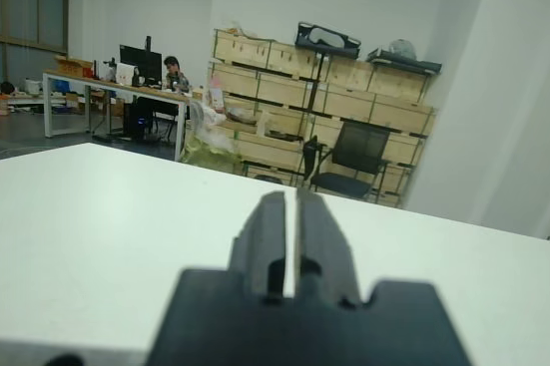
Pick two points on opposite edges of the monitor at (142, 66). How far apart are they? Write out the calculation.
Real span ≈ 47.6 cm
Endpoints: (120, 61), (161, 71)
Span in the image = √((161 - 120)² + (71 - 61)²) = 42 px
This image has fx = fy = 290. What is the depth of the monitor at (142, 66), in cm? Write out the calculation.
Depth = focal length · real span / span in the image = 290 · 47.6 / 42 = 328.7 cm
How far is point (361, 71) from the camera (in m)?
2.908
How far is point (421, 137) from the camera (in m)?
2.748
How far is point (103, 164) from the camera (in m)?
0.555
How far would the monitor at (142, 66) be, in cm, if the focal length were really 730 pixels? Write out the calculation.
Depth = focal length · real span / span in the image = 730 · 47.6 / 42 = 827.3 cm
